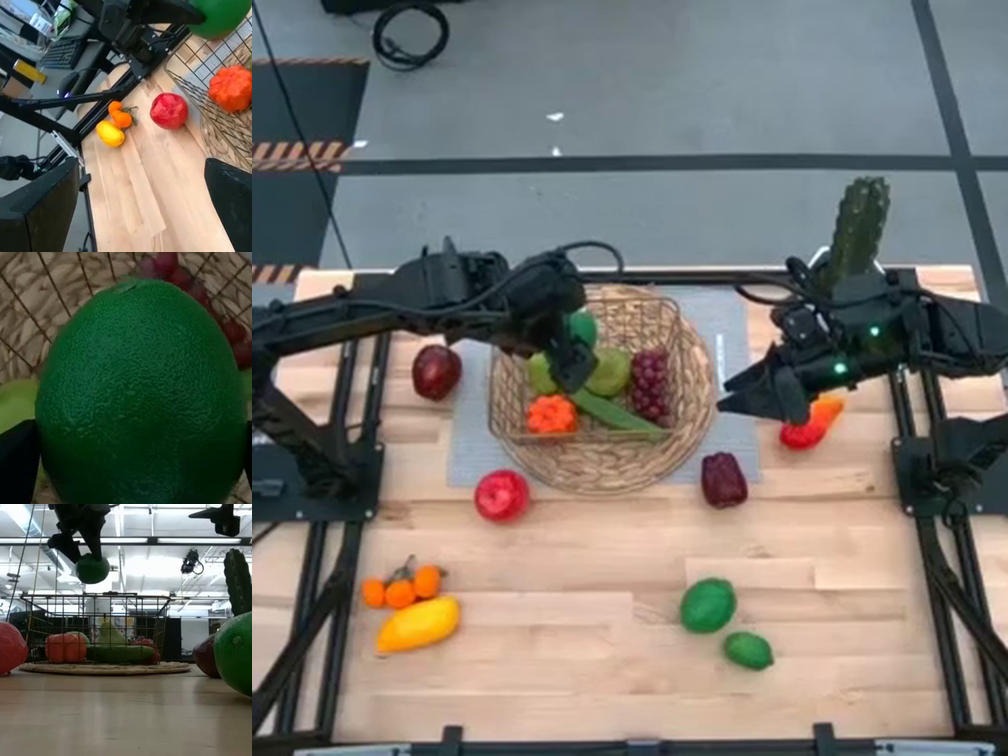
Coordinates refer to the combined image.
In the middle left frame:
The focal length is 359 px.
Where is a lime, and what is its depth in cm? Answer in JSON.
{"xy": [141, 410], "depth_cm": 8.7}
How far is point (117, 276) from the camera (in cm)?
34.8
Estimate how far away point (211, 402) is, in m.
0.091
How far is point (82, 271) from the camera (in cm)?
34.3
